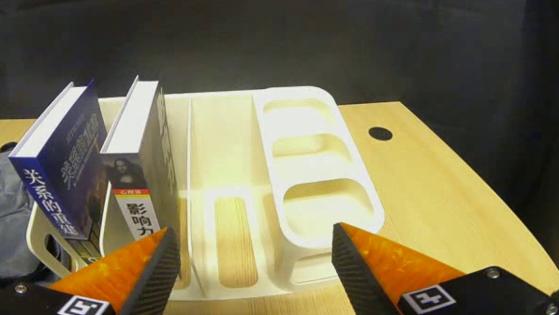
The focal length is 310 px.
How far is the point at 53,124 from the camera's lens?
0.198 m

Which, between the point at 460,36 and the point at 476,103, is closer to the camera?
the point at 460,36

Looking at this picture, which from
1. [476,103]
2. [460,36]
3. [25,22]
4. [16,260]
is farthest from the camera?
[476,103]

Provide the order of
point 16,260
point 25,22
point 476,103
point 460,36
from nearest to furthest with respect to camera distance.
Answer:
point 16,260 → point 25,22 → point 460,36 → point 476,103

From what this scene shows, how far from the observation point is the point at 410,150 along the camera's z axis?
1.999 feet

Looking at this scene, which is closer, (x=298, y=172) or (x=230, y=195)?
(x=298, y=172)

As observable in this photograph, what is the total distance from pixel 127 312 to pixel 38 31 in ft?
2.076

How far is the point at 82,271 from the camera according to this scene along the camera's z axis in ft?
0.316

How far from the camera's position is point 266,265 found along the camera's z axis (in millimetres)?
373

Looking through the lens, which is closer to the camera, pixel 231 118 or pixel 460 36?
pixel 231 118

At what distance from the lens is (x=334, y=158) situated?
0.332 meters

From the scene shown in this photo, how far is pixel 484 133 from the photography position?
0.903 m

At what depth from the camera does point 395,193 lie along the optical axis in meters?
0.508

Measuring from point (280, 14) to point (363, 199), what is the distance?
42.3 centimetres

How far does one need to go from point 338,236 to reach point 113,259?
106mm

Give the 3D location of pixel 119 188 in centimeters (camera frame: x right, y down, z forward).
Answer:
(-12.2, 3.2, 20.9)

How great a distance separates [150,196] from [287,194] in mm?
132

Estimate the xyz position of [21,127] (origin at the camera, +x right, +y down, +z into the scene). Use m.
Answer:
(-0.631, -0.051, 0.537)

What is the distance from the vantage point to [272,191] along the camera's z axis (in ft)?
0.948

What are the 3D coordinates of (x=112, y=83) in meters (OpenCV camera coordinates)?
(-0.353, -0.167, 0.549)

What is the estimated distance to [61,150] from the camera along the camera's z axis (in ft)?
0.665

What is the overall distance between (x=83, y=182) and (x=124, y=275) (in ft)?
0.638

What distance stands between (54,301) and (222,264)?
1.068 ft
